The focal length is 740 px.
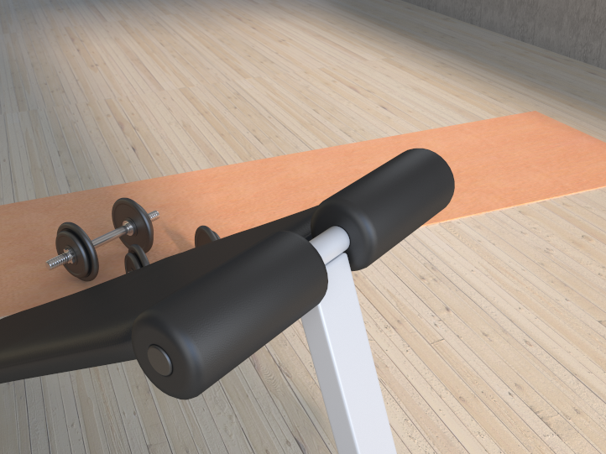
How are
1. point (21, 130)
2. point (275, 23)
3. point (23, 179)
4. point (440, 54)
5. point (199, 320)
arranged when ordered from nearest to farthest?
1. point (199, 320)
2. point (23, 179)
3. point (21, 130)
4. point (440, 54)
5. point (275, 23)

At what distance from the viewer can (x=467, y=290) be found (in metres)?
1.98

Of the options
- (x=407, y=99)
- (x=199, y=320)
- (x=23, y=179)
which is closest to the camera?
(x=199, y=320)

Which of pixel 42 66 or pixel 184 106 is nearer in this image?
pixel 184 106

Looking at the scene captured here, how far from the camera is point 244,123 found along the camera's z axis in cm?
317

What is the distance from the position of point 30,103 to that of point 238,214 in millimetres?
1649

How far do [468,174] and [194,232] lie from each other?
100cm

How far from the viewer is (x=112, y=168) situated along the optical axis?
109 inches

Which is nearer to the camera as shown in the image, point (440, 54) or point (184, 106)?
point (184, 106)

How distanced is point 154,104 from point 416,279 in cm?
186

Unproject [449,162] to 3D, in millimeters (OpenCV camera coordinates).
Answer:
(529, -234, 2741)

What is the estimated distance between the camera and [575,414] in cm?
156

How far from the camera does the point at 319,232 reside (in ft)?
2.57

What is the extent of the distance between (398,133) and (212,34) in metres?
2.04

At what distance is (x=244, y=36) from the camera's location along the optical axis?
15.0 feet

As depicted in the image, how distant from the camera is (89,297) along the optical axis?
3.68 ft

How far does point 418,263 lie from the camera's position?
6.92ft

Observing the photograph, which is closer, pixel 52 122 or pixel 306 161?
pixel 306 161

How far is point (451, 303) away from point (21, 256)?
1251 millimetres

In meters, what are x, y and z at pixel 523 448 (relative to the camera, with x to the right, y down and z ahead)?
(0.43, 0.43, 1.48)

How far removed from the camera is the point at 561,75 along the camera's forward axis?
365 centimetres

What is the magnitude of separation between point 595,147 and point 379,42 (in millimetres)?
1800

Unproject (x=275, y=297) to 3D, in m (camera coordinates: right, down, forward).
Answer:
(-0.02, 0.06, 0.64)
